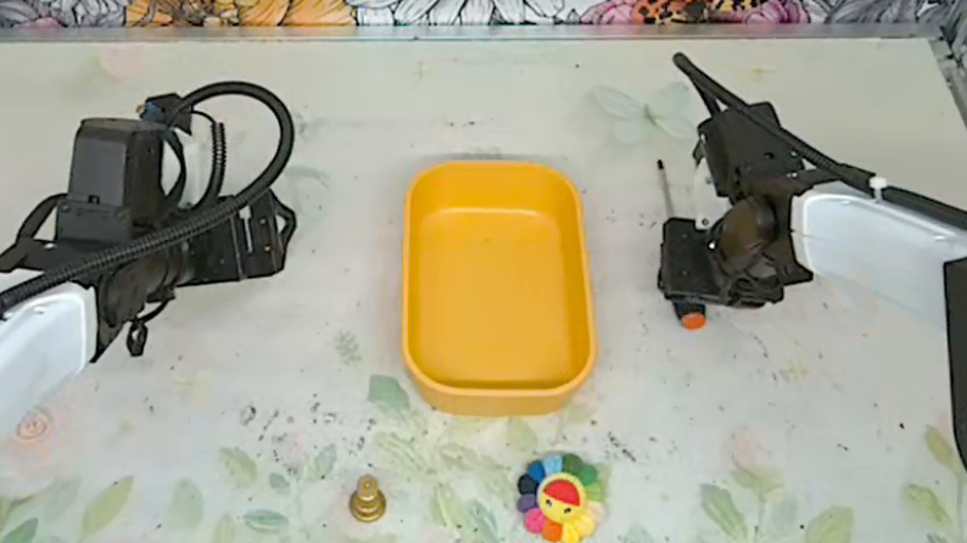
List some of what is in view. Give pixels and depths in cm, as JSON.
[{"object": "multicolour round toy", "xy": [561, 500], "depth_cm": 88.3}]
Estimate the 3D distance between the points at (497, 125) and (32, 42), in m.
0.55
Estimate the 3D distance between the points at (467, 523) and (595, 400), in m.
0.16
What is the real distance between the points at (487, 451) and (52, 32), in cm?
71.3
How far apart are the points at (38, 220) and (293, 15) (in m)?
0.60
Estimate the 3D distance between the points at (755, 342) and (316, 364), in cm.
39.9
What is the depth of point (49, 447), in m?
0.93
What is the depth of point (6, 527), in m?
0.88
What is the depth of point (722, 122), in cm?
85.9
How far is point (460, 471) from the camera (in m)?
0.91
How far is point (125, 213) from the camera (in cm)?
70.9
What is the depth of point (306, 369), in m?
0.97
